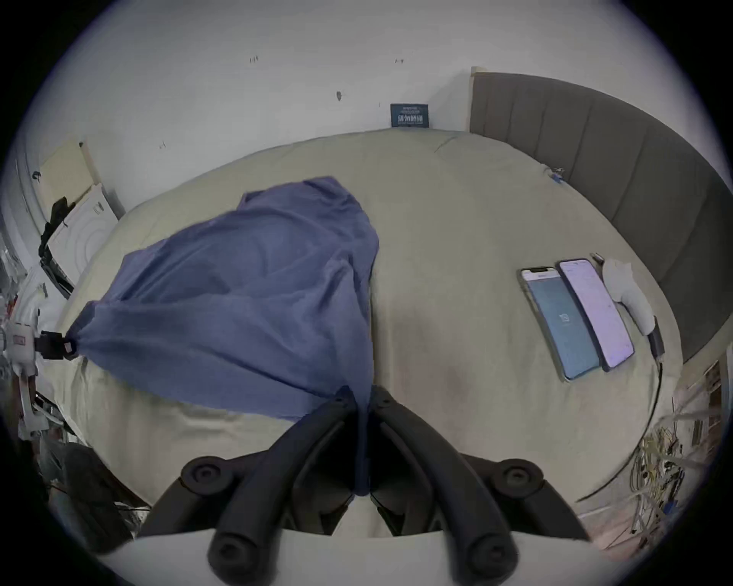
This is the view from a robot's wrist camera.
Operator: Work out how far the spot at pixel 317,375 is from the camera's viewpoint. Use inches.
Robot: 6.3
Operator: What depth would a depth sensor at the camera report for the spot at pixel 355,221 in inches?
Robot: 10.3
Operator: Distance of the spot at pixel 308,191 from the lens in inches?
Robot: 11.7
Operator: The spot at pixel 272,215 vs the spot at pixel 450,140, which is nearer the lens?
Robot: spot at pixel 272,215
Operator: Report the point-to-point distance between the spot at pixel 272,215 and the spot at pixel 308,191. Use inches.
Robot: 2.8
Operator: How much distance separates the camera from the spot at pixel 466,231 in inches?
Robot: 10.4
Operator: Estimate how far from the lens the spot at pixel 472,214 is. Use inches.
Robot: 11.2
